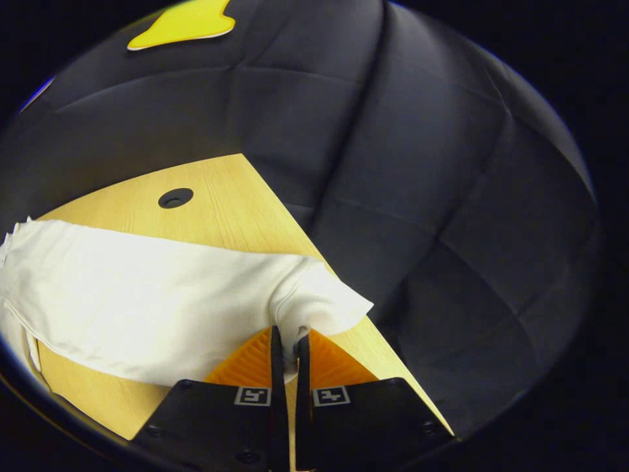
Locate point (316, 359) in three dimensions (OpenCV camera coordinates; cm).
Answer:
(0.4, 7.6, 9.7)

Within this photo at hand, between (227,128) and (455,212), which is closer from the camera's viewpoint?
(227,128)

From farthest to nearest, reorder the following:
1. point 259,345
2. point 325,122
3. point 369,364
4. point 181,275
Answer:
1. point 325,122
2. point 181,275
3. point 369,364
4. point 259,345

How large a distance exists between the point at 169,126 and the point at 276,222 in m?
0.27

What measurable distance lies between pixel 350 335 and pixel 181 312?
5.56 inches

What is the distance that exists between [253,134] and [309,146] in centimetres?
11.7

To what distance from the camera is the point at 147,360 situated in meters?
0.10

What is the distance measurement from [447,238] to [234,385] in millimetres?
480

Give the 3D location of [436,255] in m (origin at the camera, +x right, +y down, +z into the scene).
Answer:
(0.283, 0.049, 0.422)

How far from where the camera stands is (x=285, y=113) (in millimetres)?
331

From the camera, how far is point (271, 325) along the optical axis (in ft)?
0.47

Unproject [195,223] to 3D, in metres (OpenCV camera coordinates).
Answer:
(-0.140, -0.018, 0.219)

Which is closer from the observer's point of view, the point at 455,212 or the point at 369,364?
the point at 369,364

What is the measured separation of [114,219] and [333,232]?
17.12 inches

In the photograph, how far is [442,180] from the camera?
1.168 feet

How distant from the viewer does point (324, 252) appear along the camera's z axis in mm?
518

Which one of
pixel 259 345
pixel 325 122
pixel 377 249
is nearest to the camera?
pixel 259 345

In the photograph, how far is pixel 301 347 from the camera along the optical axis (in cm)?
10.9

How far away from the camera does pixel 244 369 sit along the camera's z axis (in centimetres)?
8.1

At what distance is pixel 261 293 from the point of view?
0.16 m

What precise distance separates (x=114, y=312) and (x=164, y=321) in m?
0.06

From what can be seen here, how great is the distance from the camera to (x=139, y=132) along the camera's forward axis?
0.695 ft

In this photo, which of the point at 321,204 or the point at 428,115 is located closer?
the point at 428,115
